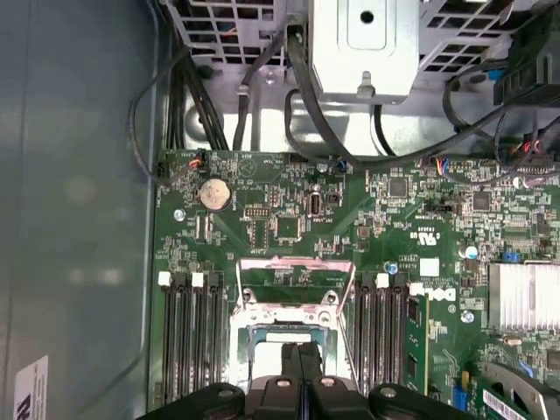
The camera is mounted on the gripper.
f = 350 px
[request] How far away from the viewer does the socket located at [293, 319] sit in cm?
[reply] 22.6
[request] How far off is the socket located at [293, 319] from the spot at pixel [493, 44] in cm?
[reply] 21.0
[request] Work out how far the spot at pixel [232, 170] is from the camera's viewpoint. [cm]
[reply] 23.6
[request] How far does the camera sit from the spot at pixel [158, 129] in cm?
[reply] 23.9
